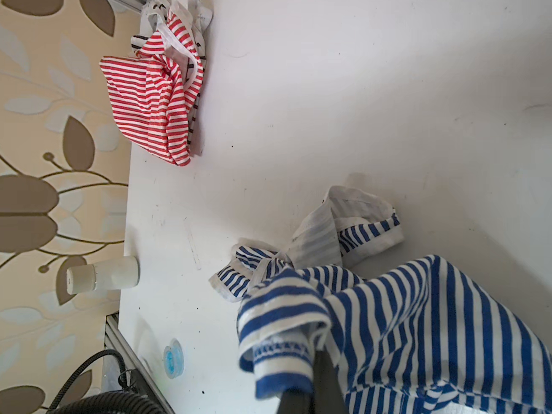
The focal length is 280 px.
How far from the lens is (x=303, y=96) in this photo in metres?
0.31

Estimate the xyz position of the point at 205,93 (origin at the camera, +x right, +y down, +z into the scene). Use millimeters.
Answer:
(-106, -166, 458)

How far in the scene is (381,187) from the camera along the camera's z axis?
0.24 metres

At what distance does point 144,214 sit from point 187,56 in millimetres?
330

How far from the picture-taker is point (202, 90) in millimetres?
463

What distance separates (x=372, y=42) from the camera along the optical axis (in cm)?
24.7

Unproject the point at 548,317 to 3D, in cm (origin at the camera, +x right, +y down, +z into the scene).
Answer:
(16.9, 6.4, 15.6)

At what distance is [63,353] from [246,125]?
2.444 feet

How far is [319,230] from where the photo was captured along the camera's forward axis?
25.2 centimetres

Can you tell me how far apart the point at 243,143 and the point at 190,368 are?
35.4 centimetres

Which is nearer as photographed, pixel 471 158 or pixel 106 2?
pixel 471 158

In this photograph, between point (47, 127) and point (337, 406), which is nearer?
point (337, 406)

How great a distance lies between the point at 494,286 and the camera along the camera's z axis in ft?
0.58

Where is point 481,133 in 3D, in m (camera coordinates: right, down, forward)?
(0.145, -0.049, 0.183)

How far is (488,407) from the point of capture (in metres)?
0.06

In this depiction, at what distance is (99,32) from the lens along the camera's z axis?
682mm

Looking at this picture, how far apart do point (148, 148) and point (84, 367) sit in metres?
0.58

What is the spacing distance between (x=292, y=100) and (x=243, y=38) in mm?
136

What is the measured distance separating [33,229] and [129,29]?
1.555ft

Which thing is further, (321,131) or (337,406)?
(321,131)

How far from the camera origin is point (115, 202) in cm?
76.7

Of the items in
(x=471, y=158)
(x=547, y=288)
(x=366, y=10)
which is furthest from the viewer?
(x=366, y=10)

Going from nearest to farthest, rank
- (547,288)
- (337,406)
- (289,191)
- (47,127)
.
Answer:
(337,406) < (547,288) < (289,191) < (47,127)
